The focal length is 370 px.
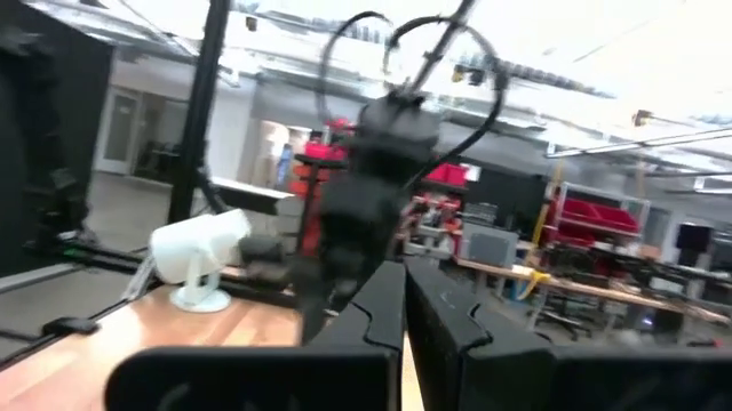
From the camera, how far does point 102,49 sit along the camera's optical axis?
262.1 centimetres

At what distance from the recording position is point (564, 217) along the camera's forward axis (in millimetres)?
3673

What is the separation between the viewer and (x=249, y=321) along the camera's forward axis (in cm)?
64.1

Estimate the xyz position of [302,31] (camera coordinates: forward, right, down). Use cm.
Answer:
(382.9, -67.3, -182.9)

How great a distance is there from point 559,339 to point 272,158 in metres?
3.74

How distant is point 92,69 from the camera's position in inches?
100.87

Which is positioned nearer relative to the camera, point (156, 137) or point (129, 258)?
point (129, 258)

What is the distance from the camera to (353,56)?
13.485 feet

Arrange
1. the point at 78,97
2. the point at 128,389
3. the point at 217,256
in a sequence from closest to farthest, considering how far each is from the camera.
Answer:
1. the point at 128,389
2. the point at 217,256
3. the point at 78,97

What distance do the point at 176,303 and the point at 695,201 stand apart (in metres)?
5.90

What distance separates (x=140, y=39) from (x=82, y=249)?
459.8 centimetres

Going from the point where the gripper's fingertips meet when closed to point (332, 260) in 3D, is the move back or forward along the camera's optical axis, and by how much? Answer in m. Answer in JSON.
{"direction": "forward", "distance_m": 0.174}

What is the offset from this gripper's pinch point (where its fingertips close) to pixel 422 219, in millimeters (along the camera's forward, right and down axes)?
(2156, 325, 55)

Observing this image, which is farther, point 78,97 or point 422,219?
point 78,97

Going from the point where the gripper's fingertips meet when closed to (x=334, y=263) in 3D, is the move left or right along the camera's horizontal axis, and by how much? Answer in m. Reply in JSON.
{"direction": "left", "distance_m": 0.036}

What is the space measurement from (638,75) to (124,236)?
5027 mm

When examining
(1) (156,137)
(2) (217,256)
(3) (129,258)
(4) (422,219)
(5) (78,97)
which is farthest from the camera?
(1) (156,137)

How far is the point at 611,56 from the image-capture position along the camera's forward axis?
3519 millimetres

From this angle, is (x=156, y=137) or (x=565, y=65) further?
(x=156, y=137)

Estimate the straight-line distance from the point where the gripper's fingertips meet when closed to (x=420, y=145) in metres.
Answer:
0.19

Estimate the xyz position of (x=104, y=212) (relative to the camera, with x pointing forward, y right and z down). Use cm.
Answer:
(352.1, -251.4, 5.0)

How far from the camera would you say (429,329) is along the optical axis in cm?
7.5

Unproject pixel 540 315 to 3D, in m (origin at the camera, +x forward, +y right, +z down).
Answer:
(3.514, 1.644, 1.029)

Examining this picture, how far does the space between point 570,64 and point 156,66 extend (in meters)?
4.65

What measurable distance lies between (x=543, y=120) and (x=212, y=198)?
470.0 cm

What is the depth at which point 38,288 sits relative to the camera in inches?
88.22

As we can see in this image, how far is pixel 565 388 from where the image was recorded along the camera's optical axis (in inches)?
1.37
